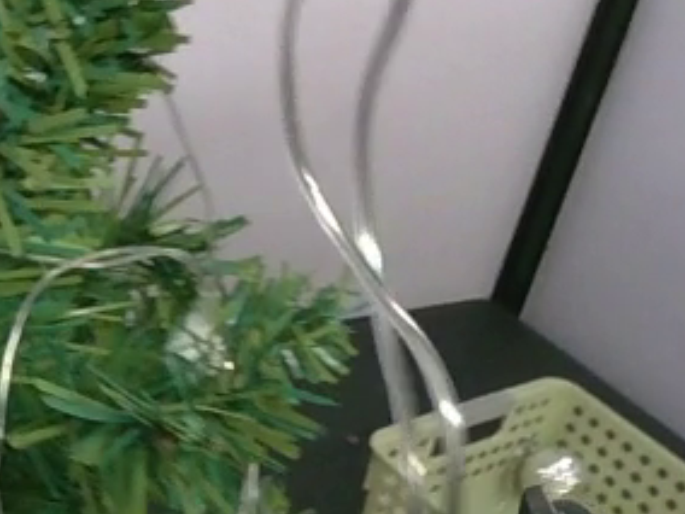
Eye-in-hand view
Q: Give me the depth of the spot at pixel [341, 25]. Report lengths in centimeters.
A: 76.5 centimeters, roughly.
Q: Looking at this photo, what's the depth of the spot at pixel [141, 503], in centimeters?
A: Looks like 17.2 centimeters.
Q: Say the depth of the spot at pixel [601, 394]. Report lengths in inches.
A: About 37.0 inches from the camera.
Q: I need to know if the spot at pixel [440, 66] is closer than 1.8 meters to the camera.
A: yes
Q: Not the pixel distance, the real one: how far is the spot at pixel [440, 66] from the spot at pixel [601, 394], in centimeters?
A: It comes to 35.3 centimeters.
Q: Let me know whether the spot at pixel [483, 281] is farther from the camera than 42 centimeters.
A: yes
